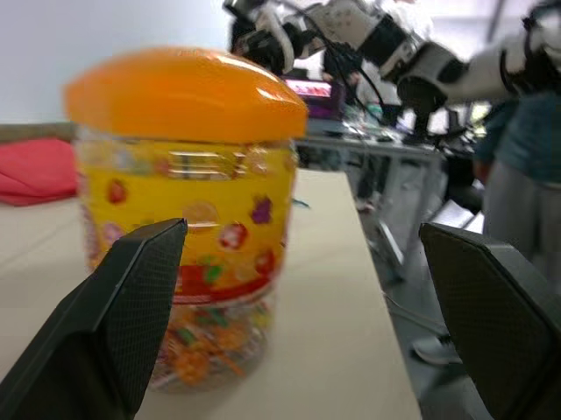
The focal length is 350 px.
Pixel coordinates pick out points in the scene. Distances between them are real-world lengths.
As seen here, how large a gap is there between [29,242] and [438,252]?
1.321 ft

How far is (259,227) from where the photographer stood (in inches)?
6.98

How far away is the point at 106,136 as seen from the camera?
0.148 meters

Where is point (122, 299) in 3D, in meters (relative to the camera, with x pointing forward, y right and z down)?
(0.062, -0.028, 0.016)

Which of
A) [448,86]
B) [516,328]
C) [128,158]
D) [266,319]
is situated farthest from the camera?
[448,86]

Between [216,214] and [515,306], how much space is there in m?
0.122

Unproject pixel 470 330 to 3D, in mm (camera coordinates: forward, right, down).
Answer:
(75, 42, 26)

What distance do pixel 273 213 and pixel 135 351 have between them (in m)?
0.121

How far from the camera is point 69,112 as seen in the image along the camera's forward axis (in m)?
0.159

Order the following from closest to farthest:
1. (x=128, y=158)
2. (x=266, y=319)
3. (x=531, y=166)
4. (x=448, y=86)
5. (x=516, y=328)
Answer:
1. (x=516, y=328)
2. (x=128, y=158)
3. (x=266, y=319)
4. (x=448, y=86)
5. (x=531, y=166)

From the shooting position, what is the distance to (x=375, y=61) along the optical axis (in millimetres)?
412

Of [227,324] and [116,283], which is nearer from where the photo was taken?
[116,283]

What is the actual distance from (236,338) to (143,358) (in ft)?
0.463

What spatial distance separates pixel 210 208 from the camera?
6.18 inches

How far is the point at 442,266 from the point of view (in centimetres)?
8.9

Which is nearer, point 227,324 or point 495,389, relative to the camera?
point 495,389

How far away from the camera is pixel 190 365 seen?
19.6 centimetres

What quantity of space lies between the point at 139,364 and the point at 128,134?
0.103 m

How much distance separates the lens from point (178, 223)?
0.094m

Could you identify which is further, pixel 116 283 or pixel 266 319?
pixel 266 319

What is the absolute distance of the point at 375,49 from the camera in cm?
40.2

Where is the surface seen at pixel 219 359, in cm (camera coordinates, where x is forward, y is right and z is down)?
(20.4, -3.6, 8.8)

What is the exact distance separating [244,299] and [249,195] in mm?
61
